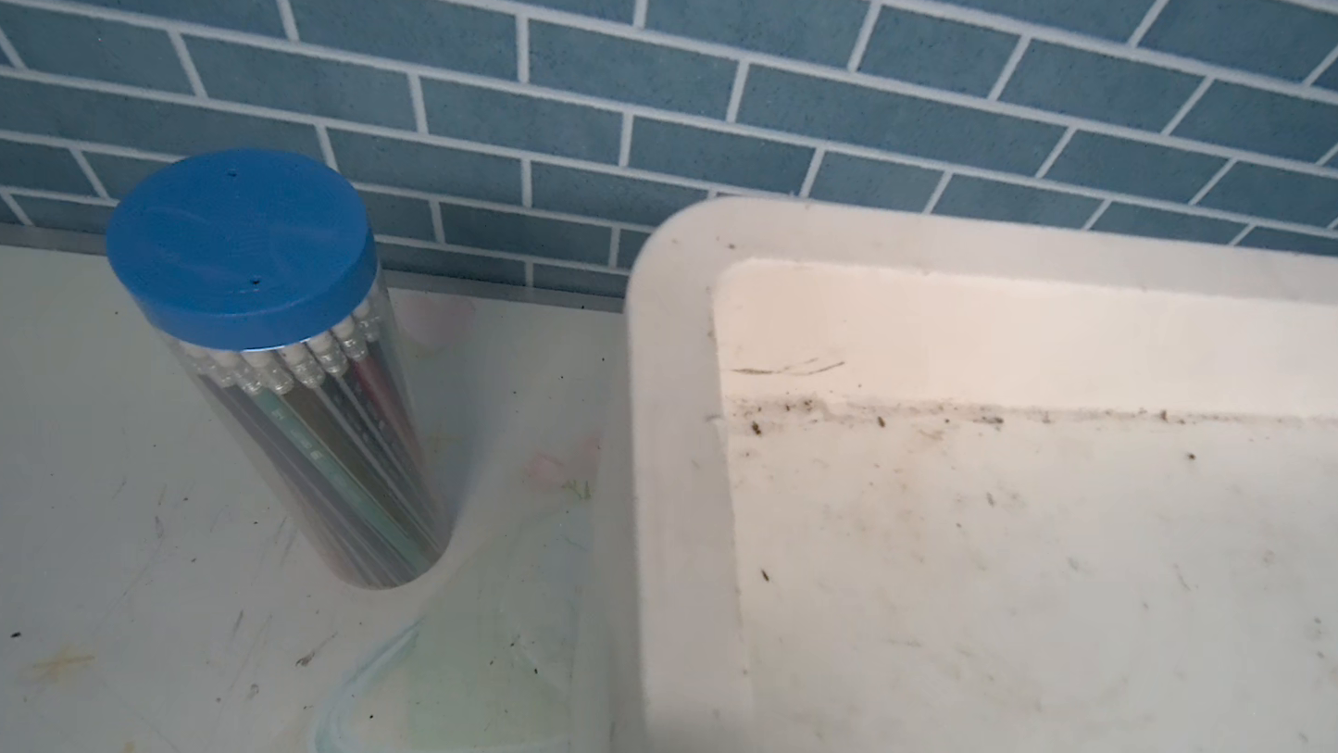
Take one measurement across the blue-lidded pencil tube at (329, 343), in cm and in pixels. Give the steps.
True size ~ 6.6 cm
Edge pixels: (225, 420), (387, 301)
Apparent size = sqrt((387 - 225)**2 + (420 - 301)**2) = 201 px
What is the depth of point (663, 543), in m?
0.08
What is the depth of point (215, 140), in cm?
37.9
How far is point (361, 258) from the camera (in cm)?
19.2
